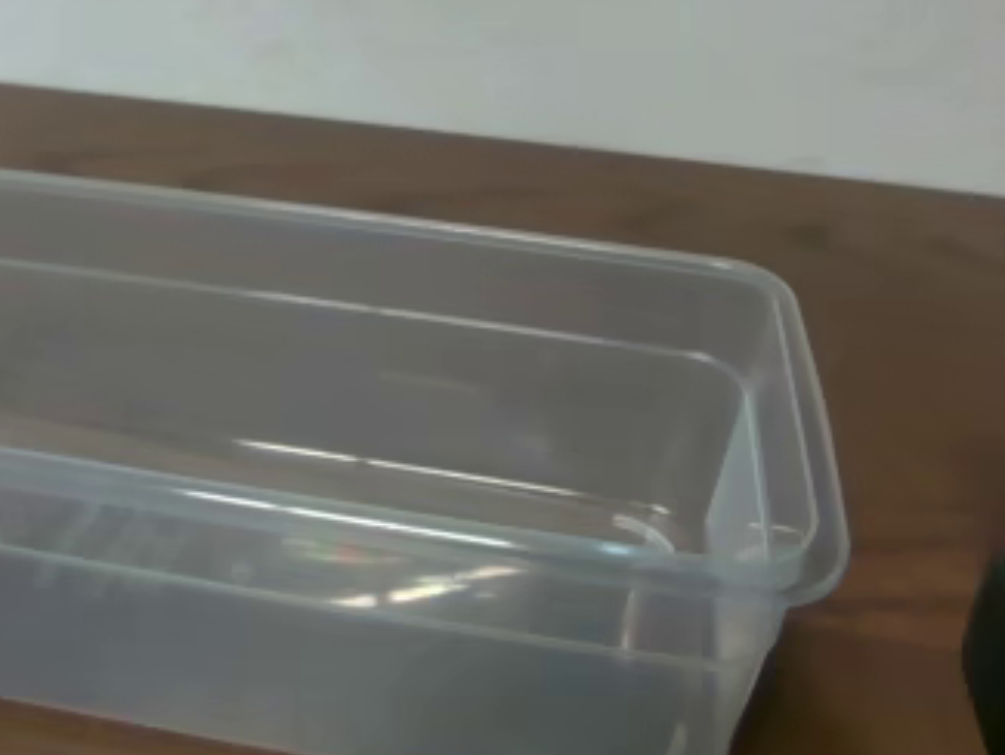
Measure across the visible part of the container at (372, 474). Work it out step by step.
True size ≈ 15.3 cm
Edge pixels: (144, 723), (214, 196)
Apparent size = √((214 - 144)² + (723 - 196)²) = 532 px
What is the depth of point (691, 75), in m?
0.588
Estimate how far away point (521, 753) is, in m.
0.240
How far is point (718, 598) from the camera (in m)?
0.198
